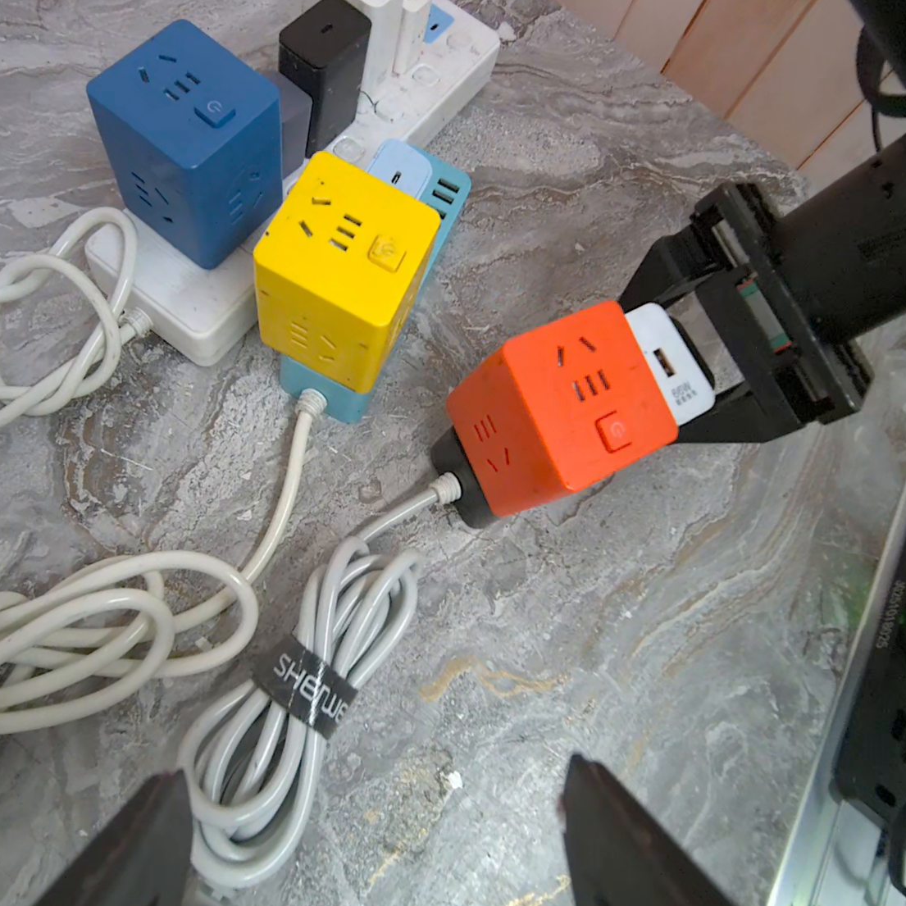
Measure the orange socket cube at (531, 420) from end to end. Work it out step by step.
Actual size ≈ 8.1 cm
Edge pixels: (465, 452), (648, 367)
Size in pixels = √((648 - 465)² + (452 - 367)²) = 202 px
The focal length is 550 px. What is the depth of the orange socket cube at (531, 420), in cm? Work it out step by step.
Distance from the camera = focal length × actual size / size in pixels = 550 × 8.1 / 202 = 22.1 cm
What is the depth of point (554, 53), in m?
0.42
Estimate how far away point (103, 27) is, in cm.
35.8
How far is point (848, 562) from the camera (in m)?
0.31
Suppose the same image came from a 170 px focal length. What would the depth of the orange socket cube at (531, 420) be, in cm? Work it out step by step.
Distance from the camera = focal length × actual size / size in pixels = 170 × 8.1 / 202 = 6.8 cm
